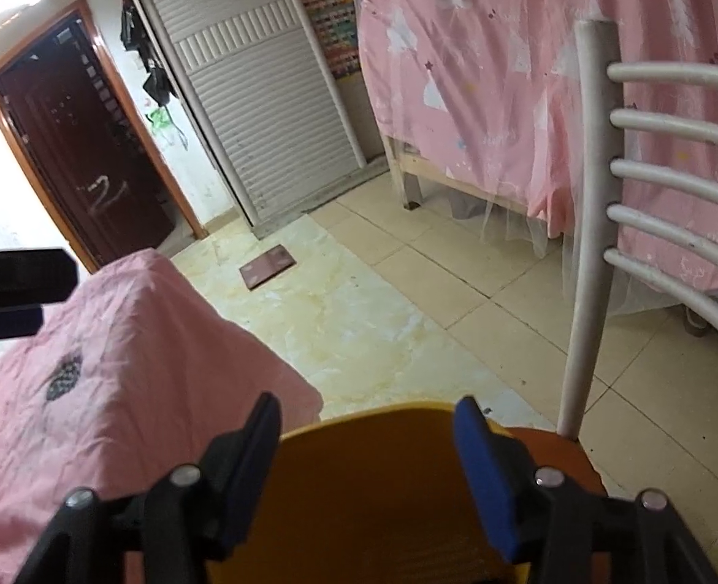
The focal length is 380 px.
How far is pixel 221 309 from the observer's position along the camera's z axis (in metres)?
1.685

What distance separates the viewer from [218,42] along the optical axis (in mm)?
1509

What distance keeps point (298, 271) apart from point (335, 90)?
3.449ft

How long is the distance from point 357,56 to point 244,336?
207.7 cm

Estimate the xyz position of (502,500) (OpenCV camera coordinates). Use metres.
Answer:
(0.031, 0.045, 0.068)

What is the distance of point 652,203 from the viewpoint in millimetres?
661

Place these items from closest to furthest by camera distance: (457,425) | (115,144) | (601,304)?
1. (457,425)
2. (601,304)
3. (115,144)

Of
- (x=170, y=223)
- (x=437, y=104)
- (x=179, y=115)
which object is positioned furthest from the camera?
(x=170, y=223)

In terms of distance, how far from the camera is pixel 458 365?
102.7cm

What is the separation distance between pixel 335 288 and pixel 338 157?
98.2 centimetres

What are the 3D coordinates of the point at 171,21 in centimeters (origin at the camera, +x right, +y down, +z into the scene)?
(-92.8, -135.6, 134.4)

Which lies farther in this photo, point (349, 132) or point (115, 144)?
point (115, 144)

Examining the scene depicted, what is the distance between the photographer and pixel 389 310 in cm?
130.1

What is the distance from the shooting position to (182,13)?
134.7 centimetres

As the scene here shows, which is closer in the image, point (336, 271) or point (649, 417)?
point (649, 417)

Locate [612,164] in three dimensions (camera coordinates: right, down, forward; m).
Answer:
(0.173, -0.091, 0.207)

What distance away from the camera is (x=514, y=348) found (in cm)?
99.9

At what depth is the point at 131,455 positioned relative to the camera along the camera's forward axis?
0.165 meters

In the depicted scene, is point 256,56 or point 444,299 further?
point 256,56

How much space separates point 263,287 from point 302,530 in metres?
1.496

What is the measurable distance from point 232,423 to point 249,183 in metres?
1.855

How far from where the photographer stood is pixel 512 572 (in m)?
0.256

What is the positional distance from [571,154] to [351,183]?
154.9cm
